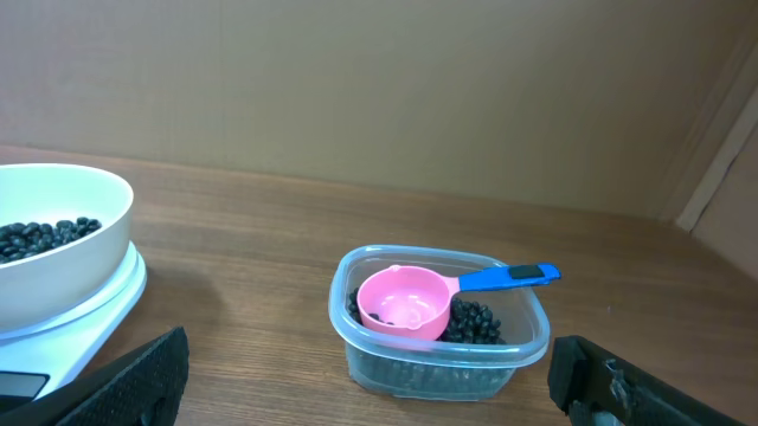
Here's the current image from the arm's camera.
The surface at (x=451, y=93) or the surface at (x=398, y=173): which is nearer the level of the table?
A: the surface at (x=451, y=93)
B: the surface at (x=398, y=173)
B
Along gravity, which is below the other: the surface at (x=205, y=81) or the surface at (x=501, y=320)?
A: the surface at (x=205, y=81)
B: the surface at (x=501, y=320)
B
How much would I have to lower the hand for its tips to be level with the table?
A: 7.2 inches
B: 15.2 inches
A
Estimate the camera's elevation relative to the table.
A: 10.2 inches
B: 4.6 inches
A
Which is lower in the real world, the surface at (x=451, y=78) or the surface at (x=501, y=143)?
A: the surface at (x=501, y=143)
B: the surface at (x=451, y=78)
A
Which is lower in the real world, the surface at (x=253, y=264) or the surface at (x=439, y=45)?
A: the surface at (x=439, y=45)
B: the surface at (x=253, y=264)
B
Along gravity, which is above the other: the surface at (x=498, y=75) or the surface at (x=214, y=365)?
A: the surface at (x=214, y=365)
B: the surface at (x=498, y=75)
B
